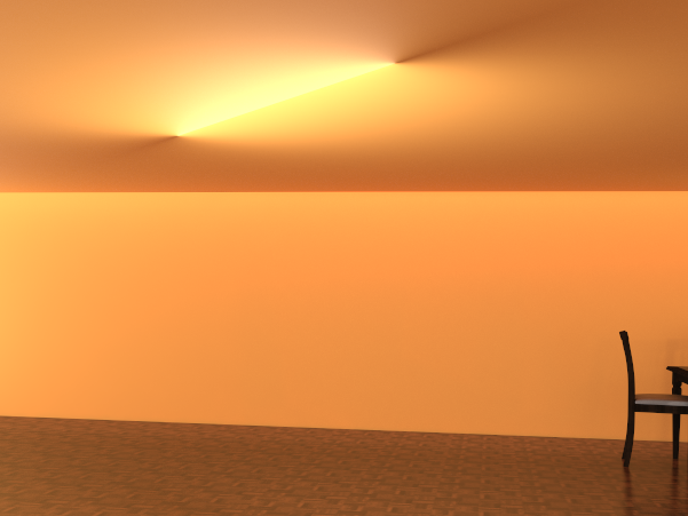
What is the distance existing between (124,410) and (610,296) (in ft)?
12.2

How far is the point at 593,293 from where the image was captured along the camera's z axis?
7263 millimetres

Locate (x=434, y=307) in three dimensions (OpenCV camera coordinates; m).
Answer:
(0.66, 0.36, 7.42)

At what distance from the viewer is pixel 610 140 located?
4680 millimetres

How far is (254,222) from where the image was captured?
7638 mm

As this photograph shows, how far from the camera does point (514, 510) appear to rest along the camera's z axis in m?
4.69

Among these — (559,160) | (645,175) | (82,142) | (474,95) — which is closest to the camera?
(474,95)

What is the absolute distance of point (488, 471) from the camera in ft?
18.8

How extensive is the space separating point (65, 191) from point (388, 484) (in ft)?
11.4

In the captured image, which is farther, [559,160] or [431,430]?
[431,430]

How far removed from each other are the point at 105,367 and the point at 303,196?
2.03m

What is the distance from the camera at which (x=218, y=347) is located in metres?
7.64

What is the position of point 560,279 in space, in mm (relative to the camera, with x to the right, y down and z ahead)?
(1545, 158, 7302)

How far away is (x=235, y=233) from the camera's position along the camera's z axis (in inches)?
301

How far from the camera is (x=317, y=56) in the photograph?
3.12 meters

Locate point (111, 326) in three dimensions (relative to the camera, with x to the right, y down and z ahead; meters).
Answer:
(-1.79, 0.53, 7.77)

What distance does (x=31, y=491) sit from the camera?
4.91m

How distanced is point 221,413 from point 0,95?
425 cm

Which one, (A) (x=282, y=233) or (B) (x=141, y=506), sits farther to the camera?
(A) (x=282, y=233)

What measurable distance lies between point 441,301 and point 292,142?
2865mm

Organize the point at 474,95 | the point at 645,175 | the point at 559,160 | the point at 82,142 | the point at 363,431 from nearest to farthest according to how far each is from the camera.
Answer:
the point at 474,95, the point at 82,142, the point at 559,160, the point at 645,175, the point at 363,431

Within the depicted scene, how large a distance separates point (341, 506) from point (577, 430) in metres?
3.04

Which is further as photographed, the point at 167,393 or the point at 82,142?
the point at 167,393
